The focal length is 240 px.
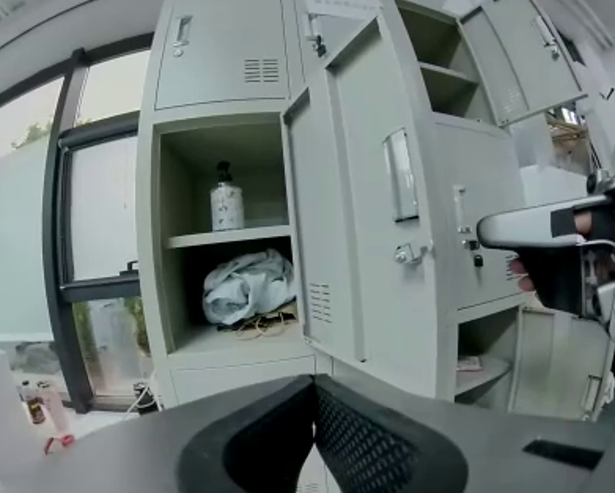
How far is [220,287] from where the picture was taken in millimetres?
499

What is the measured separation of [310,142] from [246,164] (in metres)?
0.284

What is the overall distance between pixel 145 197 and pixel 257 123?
0.812 feet

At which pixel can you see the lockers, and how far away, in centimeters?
(266, 155), 56.1 centimeters

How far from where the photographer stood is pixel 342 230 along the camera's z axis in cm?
30.0

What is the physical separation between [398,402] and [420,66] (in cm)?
78.9

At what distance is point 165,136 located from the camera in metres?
0.412

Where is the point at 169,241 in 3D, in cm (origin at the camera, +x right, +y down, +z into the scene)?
(-26.1, -1.1, 41.4)

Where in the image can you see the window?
[99,233]

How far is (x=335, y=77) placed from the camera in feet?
0.975

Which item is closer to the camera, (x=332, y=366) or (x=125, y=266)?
(x=332, y=366)

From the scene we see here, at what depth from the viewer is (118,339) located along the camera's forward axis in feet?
3.463

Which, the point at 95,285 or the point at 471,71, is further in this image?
the point at 95,285

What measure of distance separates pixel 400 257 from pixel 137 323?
53.69 inches

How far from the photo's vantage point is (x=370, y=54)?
23.2 cm

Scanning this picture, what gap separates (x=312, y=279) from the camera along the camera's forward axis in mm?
393

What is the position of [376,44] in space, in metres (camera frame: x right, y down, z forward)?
(0.077, -0.229, 0.220)

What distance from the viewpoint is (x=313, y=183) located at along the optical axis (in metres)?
0.370
